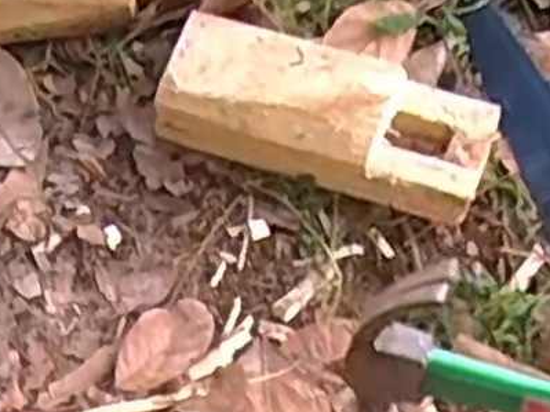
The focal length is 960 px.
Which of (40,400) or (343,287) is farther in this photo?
(343,287)

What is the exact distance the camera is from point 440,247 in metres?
0.811

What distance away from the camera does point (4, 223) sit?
0.769 metres

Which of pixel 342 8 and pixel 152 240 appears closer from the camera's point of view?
pixel 152 240

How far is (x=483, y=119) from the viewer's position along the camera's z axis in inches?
31.52

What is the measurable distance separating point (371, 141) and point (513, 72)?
7.88 inches

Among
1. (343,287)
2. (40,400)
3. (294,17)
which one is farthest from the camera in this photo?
(294,17)

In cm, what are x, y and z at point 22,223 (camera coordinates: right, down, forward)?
(-20.8, 1.4, 77.2)

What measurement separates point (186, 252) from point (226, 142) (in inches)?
3.86

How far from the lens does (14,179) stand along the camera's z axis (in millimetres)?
796

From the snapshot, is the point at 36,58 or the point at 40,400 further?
the point at 36,58

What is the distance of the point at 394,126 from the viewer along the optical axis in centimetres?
80.5

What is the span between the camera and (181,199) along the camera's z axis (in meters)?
0.810

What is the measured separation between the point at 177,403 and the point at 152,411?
0.020 metres

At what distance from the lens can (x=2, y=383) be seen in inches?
27.88

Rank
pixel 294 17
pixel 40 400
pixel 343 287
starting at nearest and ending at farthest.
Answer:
pixel 40 400, pixel 343 287, pixel 294 17

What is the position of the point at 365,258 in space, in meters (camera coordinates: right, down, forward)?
(0.072, 0.043, 0.792)

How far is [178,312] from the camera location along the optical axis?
0.757m

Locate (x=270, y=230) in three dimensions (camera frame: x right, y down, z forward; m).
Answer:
(-0.004, 0.021, 0.794)

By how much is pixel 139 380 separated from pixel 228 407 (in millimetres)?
70

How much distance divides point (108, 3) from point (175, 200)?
18.6 centimetres

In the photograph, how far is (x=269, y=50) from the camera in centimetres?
80.3

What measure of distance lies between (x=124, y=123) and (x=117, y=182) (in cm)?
5.7
